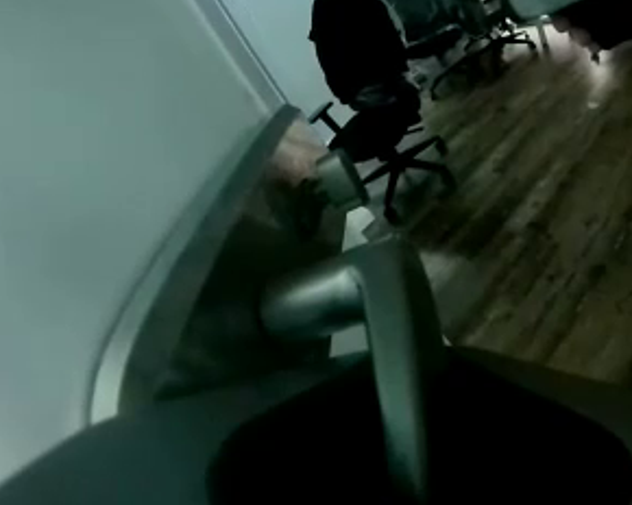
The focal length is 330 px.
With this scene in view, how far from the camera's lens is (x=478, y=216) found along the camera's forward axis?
1.355m

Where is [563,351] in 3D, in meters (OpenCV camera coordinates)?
(0.719, 0.340, 0.809)

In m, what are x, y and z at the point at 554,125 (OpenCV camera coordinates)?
(1.274, -0.670, 1.356)

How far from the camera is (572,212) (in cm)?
102.7

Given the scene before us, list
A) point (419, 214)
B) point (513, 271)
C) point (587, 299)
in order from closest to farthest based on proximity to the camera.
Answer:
point (587, 299) < point (513, 271) < point (419, 214)

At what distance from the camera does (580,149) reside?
3.780 feet

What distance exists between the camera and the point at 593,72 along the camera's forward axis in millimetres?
1366

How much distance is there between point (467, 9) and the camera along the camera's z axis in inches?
77.73

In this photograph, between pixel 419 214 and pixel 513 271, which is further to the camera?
pixel 419 214

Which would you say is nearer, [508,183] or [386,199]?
[508,183]

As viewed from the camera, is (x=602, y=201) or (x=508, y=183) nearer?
(x=602, y=201)

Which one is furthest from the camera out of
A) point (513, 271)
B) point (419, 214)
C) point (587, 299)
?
point (419, 214)

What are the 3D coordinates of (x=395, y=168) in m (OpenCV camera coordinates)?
(0.445, -0.479, 1.790)

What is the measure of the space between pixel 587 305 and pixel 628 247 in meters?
0.279

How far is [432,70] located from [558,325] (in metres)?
2.486

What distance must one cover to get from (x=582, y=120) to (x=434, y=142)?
0.920 m

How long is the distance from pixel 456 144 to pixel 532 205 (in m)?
0.804

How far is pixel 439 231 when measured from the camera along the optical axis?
57.67 inches

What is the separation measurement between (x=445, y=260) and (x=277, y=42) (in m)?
2.282

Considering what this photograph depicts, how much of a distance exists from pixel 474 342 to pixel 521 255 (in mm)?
391

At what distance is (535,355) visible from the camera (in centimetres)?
86.6

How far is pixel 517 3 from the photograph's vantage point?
122 mm

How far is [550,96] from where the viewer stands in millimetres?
1514
